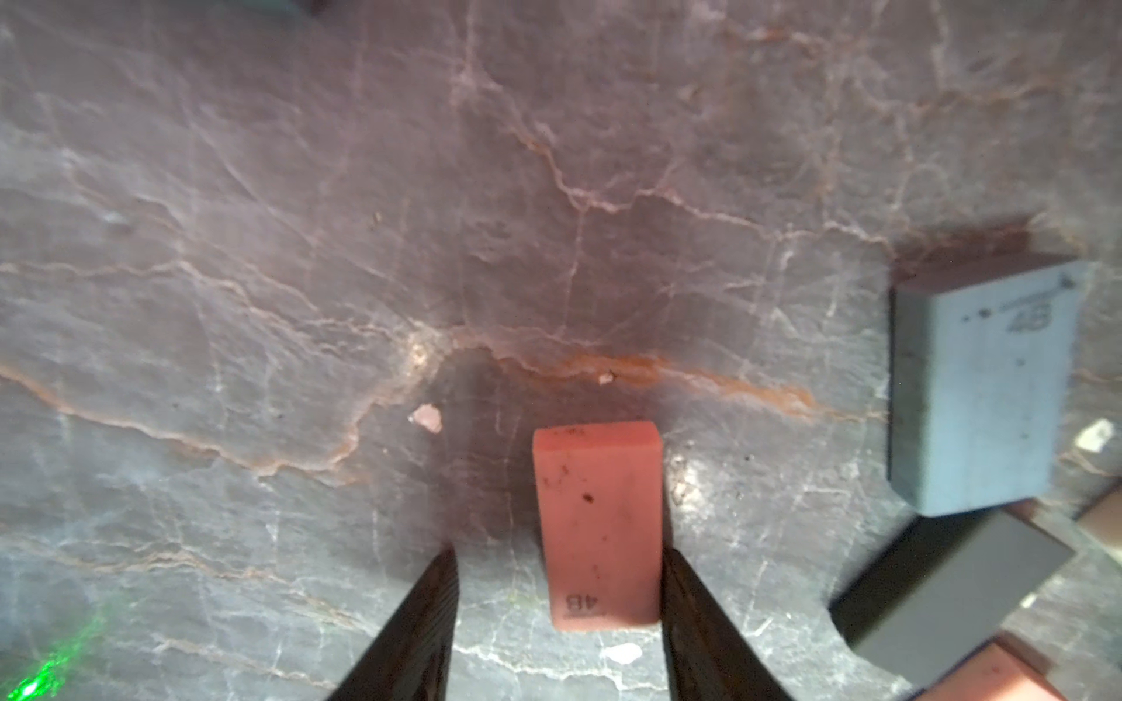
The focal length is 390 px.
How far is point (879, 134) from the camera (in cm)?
6.7
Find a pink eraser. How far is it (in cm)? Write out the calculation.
Position in the image: (598, 463)
Opposite edges: (541, 530), (661, 522)
Apparent size = √((661 - 541)² + (530 - 522)²) = 120 px
True size ≈ 2.4 cm
Distance from the camera = focal length × true size / apparent size = 390 × 2.4 / 120 = 7.8 cm
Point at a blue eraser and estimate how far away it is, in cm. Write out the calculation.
Position in the image: (983, 319)
Opposite edges: (980, 508), (991, 258)
Apparent size = √((991 - 980)² + (508 - 258)²) = 250 px
True size ≈ 4.6 cm
Distance from the camera = focal length × true size / apparent size = 390 × 4.6 / 250 = 7.2 cm
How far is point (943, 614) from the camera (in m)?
0.09
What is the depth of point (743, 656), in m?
0.06
